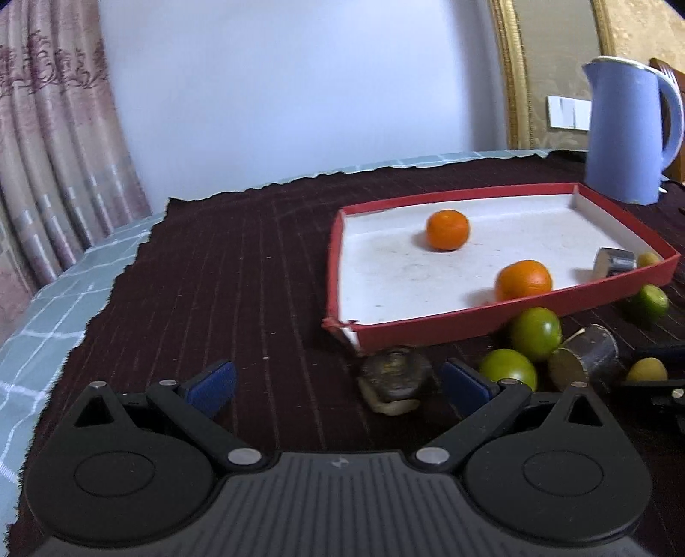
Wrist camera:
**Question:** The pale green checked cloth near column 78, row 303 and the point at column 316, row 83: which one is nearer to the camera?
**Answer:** The pale green checked cloth near column 78, row 303.

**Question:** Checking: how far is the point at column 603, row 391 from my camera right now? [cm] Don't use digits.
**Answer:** Fourteen centimetres.

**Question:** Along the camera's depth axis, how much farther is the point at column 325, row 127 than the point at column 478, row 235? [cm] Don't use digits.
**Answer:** Fifty-four centimetres.

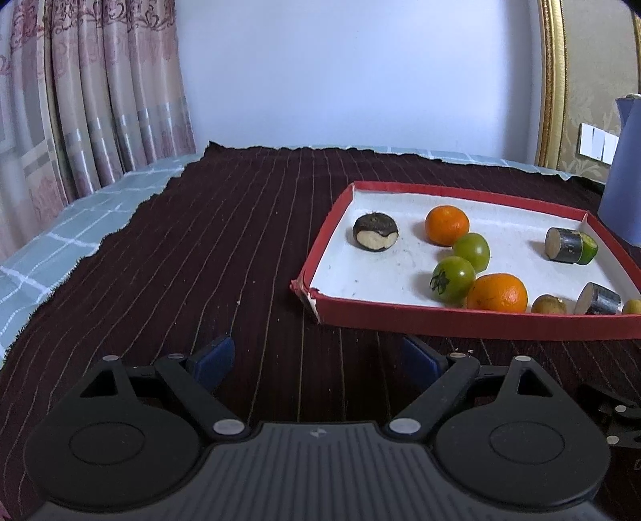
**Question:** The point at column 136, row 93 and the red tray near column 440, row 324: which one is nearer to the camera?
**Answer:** The red tray near column 440, row 324.

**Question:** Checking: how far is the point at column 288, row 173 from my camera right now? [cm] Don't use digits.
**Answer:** Forty-eight centimetres.

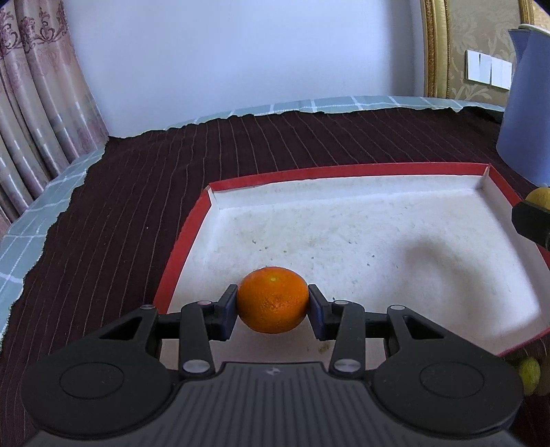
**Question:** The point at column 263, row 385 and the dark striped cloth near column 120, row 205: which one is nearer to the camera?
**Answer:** The point at column 263, row 385.

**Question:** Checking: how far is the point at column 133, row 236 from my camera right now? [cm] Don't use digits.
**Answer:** Twenty-seven centimetres.

